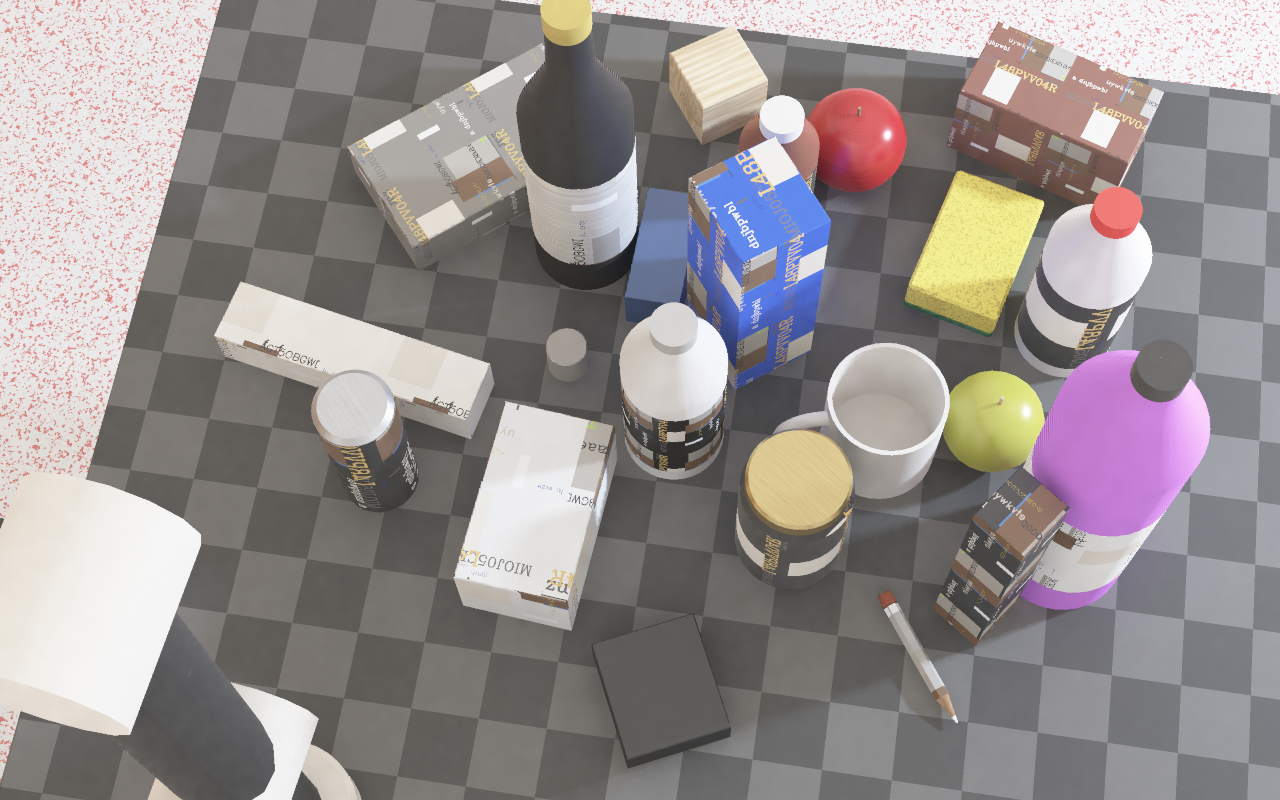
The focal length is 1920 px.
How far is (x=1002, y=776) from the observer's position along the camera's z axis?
1.252 m

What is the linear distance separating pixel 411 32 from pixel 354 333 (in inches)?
10.85

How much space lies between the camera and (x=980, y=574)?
118.1 centimetres

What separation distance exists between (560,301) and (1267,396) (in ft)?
1.660

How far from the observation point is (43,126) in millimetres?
2322

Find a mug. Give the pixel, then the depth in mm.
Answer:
[883,417], 1346 mm

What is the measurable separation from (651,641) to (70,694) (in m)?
0.581

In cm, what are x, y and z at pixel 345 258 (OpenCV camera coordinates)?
(-21.6, -10.4, 140.6)

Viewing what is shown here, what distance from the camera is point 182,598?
4.292 feet

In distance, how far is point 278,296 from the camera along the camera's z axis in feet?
4.442

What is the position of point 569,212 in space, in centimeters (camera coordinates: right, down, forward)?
(-4.7, -12.6, 128.5)

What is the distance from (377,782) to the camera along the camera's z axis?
4.126 ft

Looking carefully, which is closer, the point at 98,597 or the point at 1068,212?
the point at 98,597

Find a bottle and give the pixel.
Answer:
[1114, 464]

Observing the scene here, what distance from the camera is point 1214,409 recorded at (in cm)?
134.9

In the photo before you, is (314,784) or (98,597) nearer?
(98,597)

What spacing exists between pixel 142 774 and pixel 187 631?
17.48 inches

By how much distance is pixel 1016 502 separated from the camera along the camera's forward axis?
1118 mm

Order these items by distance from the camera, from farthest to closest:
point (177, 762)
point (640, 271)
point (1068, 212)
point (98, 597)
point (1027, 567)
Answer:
point (640, 271)
point (1068, 212)
point (1027, 567)
point (177, 762)
point (98, 597)
